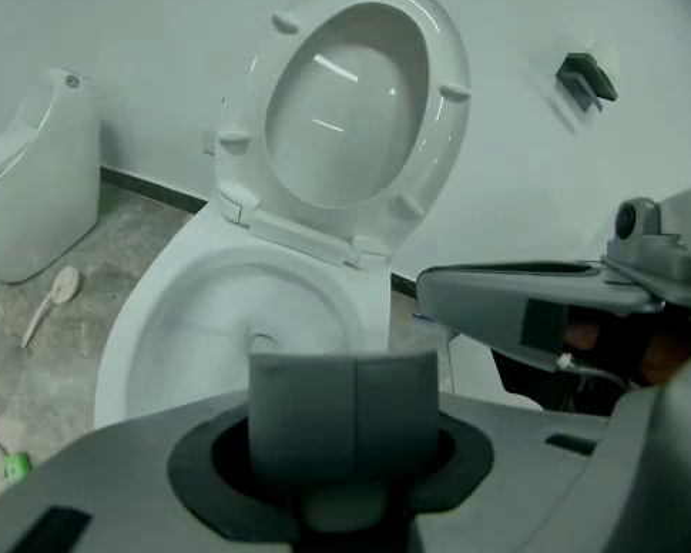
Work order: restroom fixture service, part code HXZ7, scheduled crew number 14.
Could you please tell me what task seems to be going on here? Cleaning a bathroom
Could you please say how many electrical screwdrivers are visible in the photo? There are no screwdrivers visible in the photo.
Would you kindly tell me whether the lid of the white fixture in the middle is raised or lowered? The lid is raised.
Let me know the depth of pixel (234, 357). Estimated at 411 millimeters.
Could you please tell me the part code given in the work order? The part code is HXZ7.
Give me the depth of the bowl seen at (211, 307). Its depth is about 368 millimeters.
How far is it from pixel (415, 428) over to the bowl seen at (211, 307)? About 414 millimeters apart.
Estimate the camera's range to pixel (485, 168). It's 600 millimeters away.
